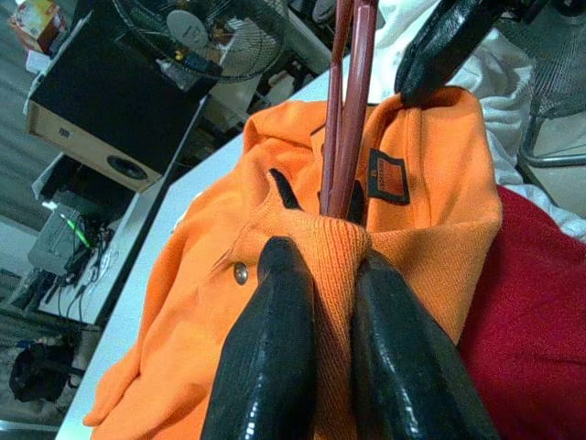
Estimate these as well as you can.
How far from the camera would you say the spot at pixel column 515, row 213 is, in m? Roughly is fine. 0.21
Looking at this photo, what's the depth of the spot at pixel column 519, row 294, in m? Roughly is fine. 0.18
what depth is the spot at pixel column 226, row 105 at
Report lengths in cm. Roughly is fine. 111
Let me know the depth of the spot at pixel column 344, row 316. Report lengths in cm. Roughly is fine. 7
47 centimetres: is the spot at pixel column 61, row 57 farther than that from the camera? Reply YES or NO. YES
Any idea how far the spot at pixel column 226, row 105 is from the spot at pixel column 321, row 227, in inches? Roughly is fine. 44
